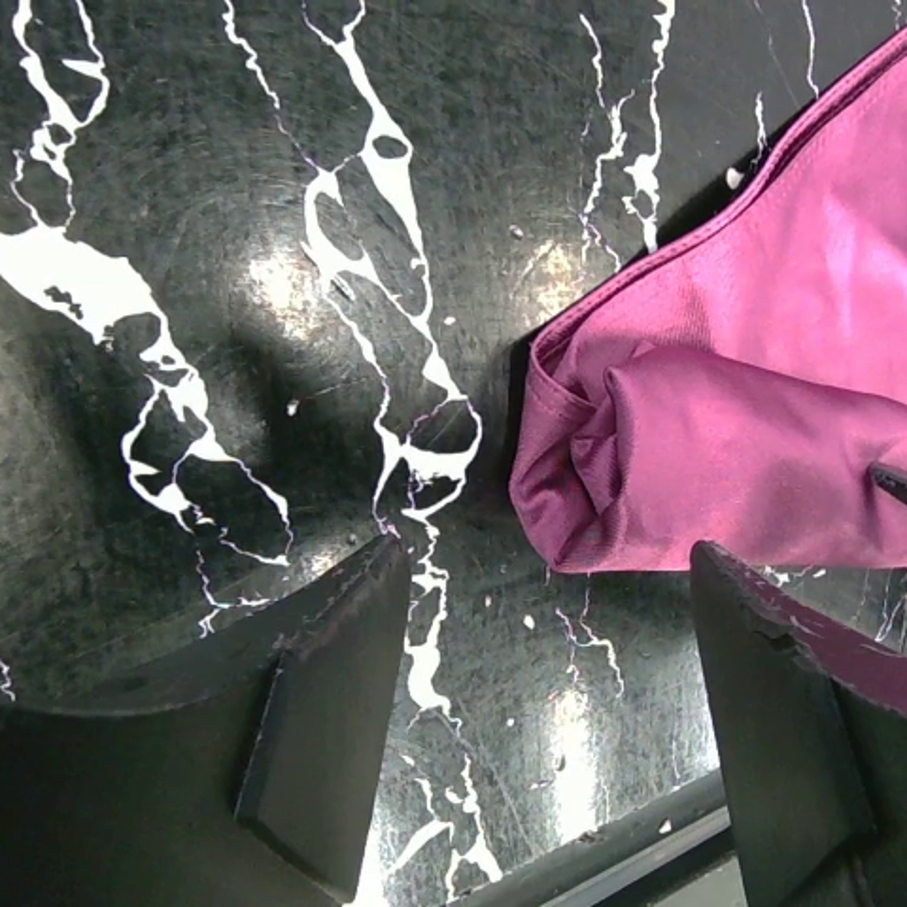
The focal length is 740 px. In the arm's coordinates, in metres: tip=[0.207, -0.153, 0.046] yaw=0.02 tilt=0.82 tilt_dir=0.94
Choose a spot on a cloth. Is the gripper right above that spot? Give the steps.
Cloth: at (839, 325)
Going straight down, the gripper lands at: (470, 505)
Error right in the image ~ 0.128 m
Error up in the image ~ 0.040 m
Image right, in the arm's axes = (cos(yaw), sin(yaw)) = (cos(0.02), sin(0.02)) = (1.000, 0.020)
Image up, in the arm's axes = (-sin(yaw), cos(yaw)) = (-0.020, 1.000)
Move = error right * image right + error up * image up = 0.128 * (1.000, 0.020) + 0.040 * (-0.020, 1.000) = (0.127, 0.043) m
Goal = tip + move = (0.207, -0.153) + (0.127, 0.043) = (0.334, -0.110) m
Length of the move = sqrt(0.127**2 + 0.043**2) = 0.134 m
Lined up (within 0.02 m)? 0.134 >= 0.02, so no
